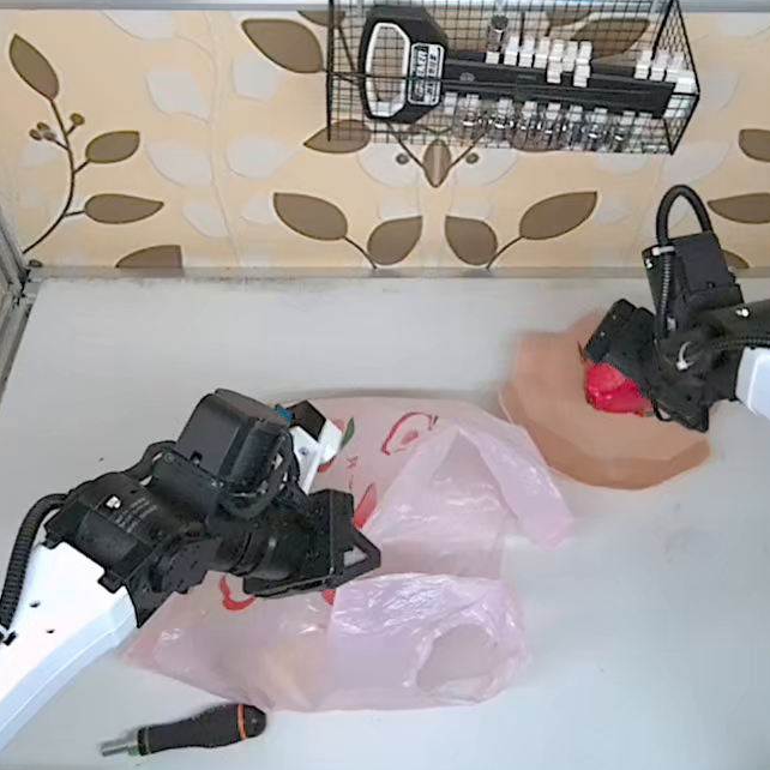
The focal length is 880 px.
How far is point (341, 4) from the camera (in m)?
0.93
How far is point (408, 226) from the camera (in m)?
1.21
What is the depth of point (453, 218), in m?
1.20
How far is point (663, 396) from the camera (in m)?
0.83
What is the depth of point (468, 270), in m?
1.26
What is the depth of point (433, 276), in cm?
125.9
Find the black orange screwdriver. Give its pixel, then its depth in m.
(217, 726), 0.820 m
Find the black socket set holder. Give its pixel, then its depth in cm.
(409, 70), 85.5 cm
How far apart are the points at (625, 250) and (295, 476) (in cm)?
75.3
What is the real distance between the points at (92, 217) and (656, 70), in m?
0.75
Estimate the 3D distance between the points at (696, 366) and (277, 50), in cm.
60.6
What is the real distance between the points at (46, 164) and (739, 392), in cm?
88.8
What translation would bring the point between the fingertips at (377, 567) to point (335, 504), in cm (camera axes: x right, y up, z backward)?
-3.1, 6.6, 8.2
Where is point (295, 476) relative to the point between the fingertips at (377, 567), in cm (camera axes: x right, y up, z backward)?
-5.9, 8.7, 8.8
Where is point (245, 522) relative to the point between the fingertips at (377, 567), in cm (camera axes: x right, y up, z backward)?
-9.1, 5.9, 11.9
